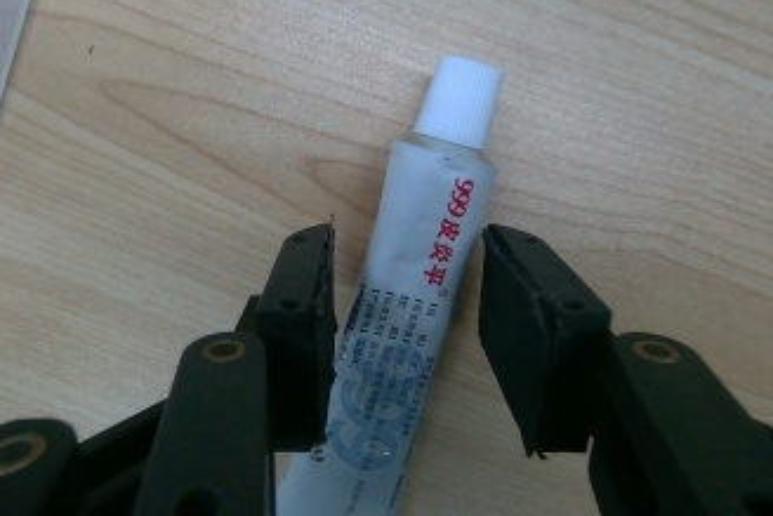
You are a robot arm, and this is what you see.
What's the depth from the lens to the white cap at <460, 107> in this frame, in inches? approximately 4.0 in
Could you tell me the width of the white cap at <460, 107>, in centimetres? approximately 1.3 cm
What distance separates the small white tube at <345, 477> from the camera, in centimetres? approximately 11.3 cm
